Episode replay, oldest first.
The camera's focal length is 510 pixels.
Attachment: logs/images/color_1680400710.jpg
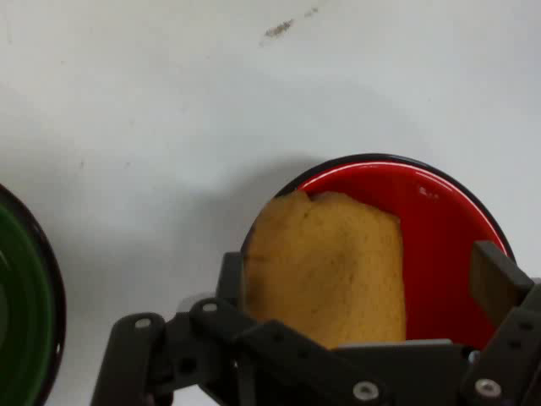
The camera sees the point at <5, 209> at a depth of 26.5 cm.
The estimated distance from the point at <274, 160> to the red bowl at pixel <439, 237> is 10.5 cm.
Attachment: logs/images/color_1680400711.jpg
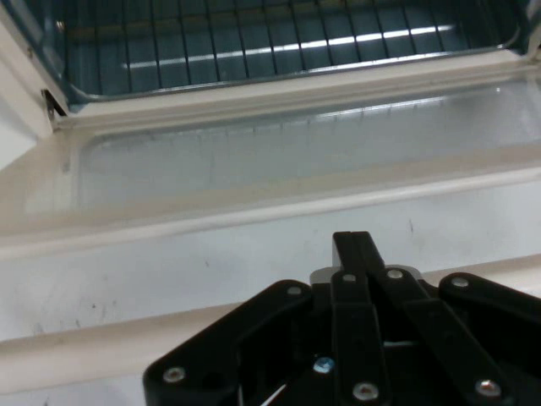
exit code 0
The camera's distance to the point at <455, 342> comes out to 10.9 cm.
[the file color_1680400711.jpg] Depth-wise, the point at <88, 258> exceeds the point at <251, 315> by 27.2 cm.
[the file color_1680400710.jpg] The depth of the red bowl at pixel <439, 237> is 27.1 cm.
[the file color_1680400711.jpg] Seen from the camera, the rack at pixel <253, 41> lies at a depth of 44.3 cm.
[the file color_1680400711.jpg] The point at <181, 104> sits 41.4 cm from the camera.
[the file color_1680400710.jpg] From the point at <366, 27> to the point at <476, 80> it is 8.3 cm.
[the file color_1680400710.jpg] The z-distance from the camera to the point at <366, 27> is 33.5 cm.
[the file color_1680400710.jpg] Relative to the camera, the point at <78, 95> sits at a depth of 29.1 cm.
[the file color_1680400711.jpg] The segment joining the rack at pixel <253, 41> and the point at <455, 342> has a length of 37.8 cm.
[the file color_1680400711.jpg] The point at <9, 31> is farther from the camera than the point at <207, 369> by 20.0 cm.
